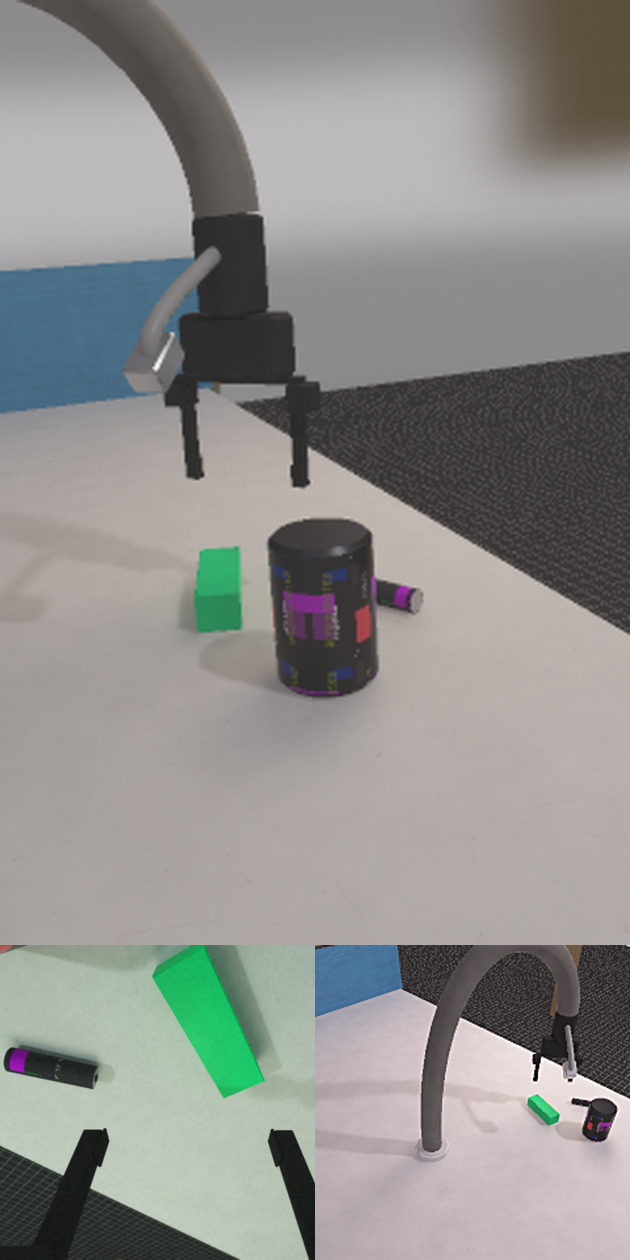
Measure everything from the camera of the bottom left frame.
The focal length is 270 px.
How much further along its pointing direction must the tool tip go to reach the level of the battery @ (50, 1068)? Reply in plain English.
That'd be 9 cm.

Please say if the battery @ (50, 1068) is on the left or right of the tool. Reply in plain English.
My answer: left.

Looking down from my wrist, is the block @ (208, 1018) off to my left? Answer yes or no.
no

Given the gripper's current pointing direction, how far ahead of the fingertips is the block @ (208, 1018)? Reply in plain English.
About 7 cm, forward only.

